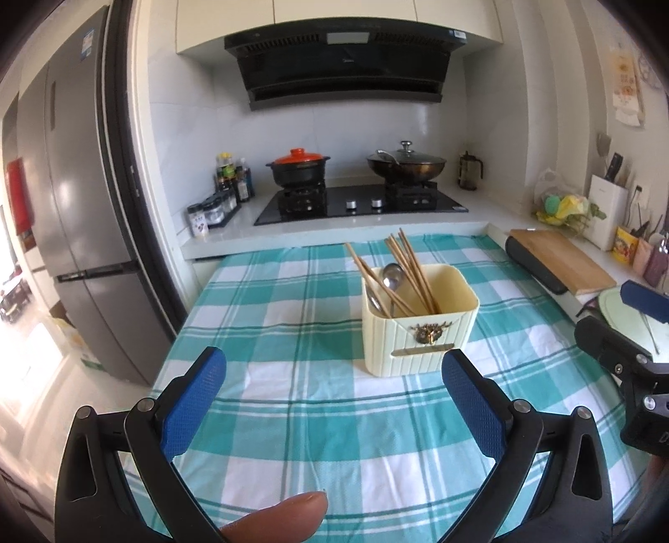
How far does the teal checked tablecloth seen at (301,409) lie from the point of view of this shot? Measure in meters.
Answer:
0.339 meters
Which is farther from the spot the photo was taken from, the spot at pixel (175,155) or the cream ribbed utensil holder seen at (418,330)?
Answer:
the spot at pixel (175,155)
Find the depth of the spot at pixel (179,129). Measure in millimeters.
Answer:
698 millimeters
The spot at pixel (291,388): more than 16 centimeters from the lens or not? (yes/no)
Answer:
yes
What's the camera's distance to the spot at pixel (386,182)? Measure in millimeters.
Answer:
1027 millimeters
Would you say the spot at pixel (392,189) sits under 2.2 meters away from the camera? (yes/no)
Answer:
yes
